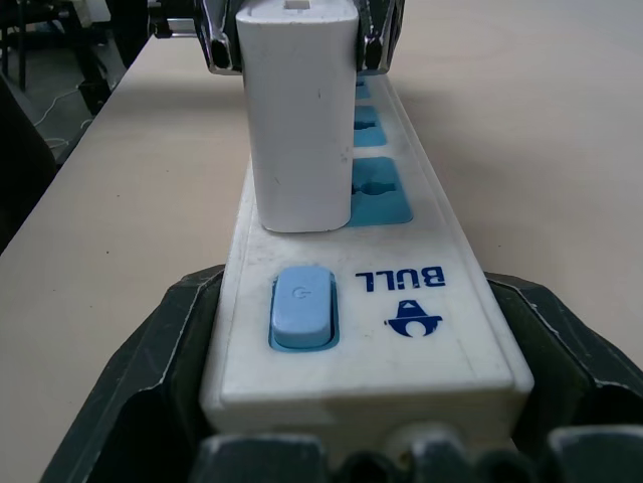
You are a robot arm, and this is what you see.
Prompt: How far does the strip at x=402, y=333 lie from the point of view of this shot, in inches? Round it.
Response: 3 in.

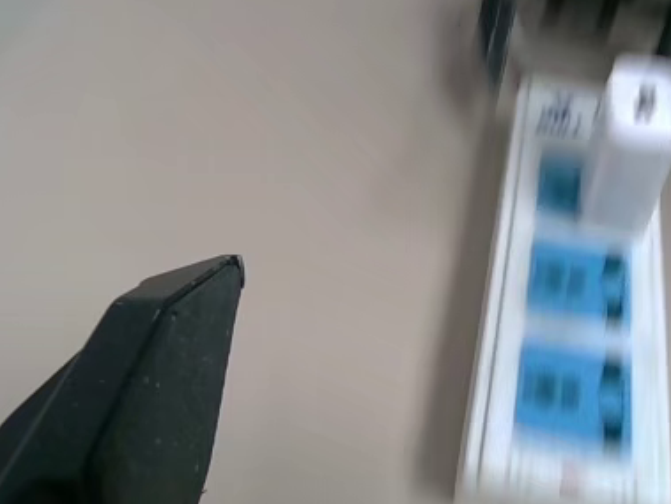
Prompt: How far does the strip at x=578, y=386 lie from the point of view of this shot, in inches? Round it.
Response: 8 in.

